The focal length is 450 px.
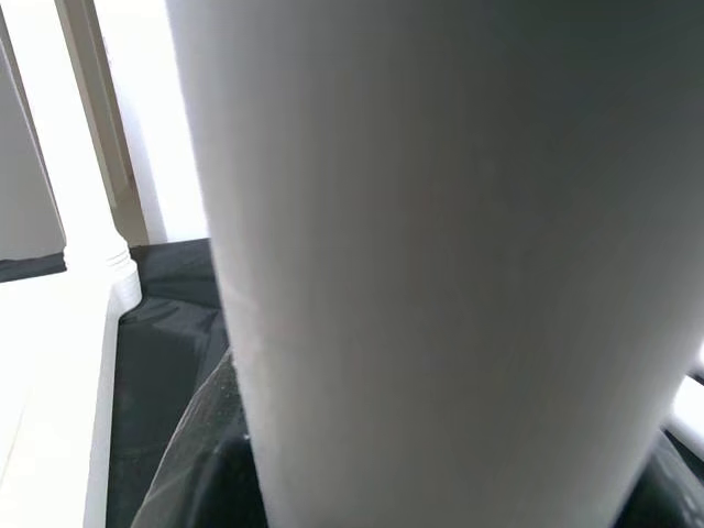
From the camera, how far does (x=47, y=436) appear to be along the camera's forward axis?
234 mm

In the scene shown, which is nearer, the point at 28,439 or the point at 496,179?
the point at 496,179

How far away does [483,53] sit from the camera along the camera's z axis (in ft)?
0.117

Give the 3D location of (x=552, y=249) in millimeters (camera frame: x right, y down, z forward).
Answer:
(19, -1, 41)

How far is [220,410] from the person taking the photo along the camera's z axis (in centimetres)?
6.1

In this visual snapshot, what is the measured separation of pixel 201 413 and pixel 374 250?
38 mm

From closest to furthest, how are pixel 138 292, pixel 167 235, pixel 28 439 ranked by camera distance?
pixel 28 439
pixel 138 292
pixel 167 235

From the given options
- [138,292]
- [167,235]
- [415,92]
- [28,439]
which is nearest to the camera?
[415,92]

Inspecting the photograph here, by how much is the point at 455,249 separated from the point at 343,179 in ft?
0.040

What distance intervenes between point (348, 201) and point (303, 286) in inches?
0.42

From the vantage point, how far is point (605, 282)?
4.3 cm

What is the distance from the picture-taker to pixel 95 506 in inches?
7.89

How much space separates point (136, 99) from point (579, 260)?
1.823 feet

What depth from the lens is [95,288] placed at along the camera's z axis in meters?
0.371

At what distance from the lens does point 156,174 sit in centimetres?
52.4

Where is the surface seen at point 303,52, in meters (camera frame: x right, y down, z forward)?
(-0.004, -0.017, 0.037)

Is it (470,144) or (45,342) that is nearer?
(470,144)

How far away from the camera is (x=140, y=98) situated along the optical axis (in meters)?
0.496

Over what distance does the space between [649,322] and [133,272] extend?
417 mm

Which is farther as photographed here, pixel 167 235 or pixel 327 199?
pixel 167 235

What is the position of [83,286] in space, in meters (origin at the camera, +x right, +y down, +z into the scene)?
(-0.228, 0.024, 0.372)

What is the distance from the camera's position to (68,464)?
0.215m
